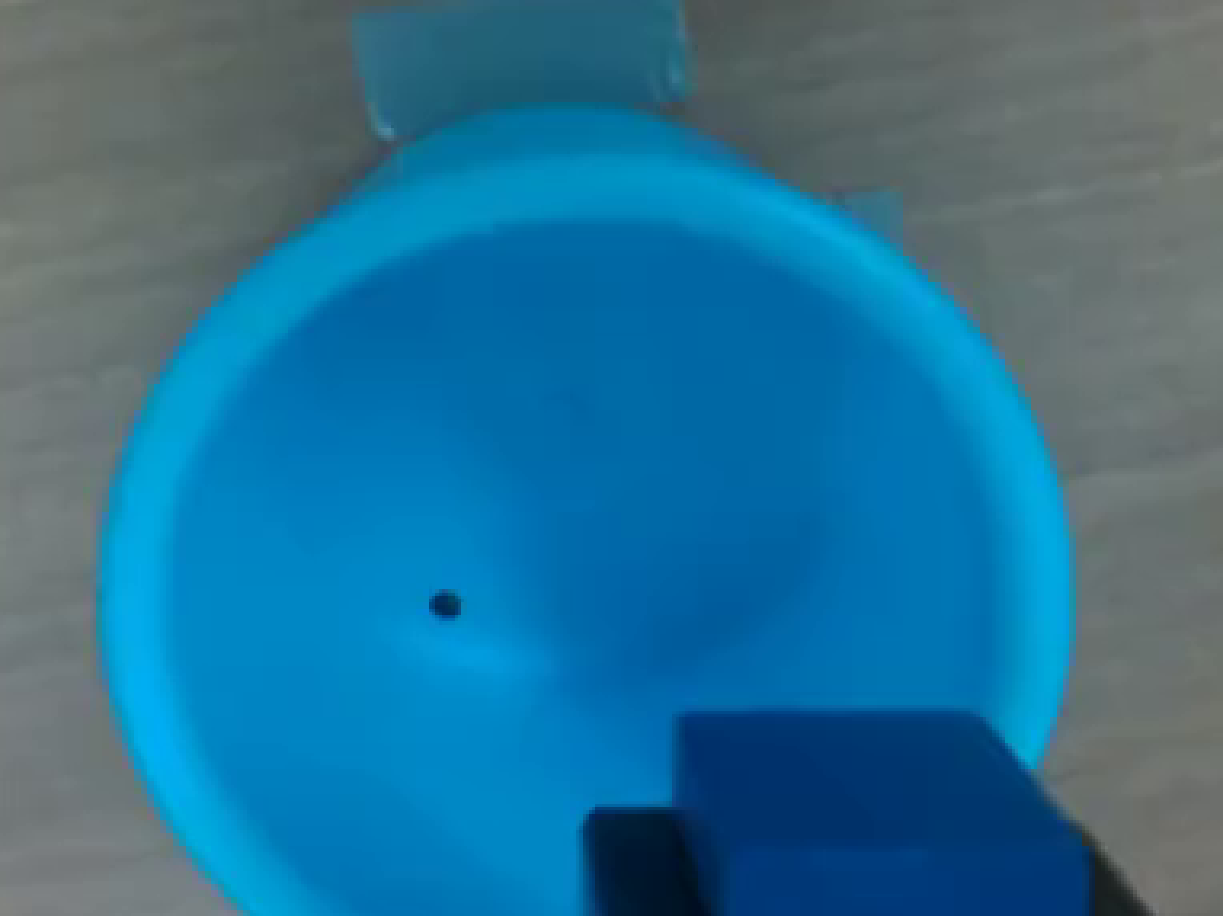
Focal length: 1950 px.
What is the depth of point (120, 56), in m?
0.264
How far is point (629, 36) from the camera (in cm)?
26.1
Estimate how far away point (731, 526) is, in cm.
27.1
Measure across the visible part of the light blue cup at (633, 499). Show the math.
Actual span ≈ 10.1 cm
Edges: (139, 764), (966, 321)
Span in the image = sqrt((966 - 139)^2 + (764 - 321)^2) = 938 px
